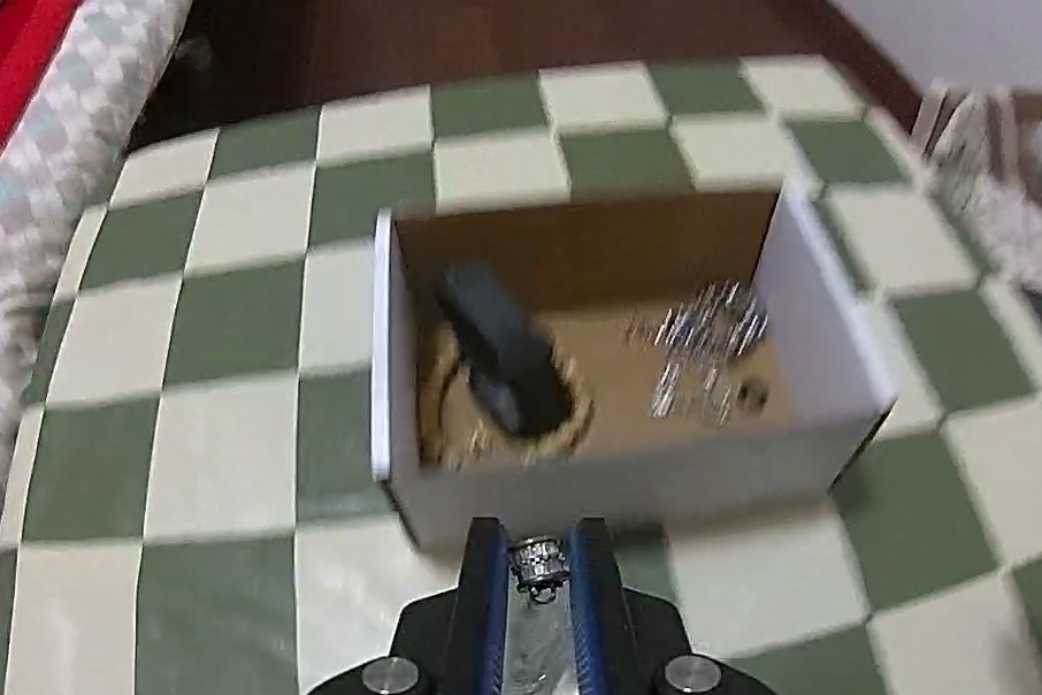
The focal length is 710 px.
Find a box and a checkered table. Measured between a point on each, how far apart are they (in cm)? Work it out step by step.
Box: at (643, 480), depth ≈ 24.2 cm
Checkered table: at (253, 608), depth ≈ 25.8 cm
Offset in the image plane ≈ 16.3 cm
Depth offset = 25.8 - 24.2 = 1.6 cm
Straight-line distance = √(offset in the image plane² + depth offset²) = √(16.3² + 1.6²) = 16.4 cm
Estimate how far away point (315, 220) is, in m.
0.39
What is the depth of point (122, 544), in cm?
27.2
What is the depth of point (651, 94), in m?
0.45
